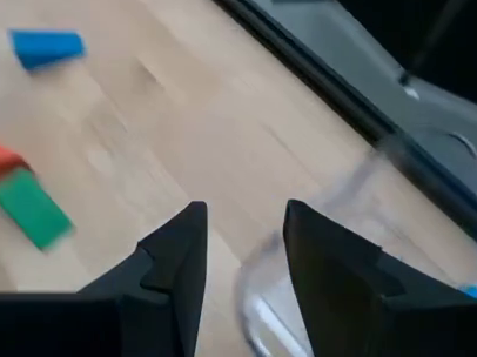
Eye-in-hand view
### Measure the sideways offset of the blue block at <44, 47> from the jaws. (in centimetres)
17.6 centimetres to the left

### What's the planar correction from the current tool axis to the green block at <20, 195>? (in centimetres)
15.9 centimetres to the left and 7.7 centimetres down

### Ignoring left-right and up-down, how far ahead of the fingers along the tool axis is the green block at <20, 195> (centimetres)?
15.9 centimetres

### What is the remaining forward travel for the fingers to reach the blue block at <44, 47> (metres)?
0.276 metres

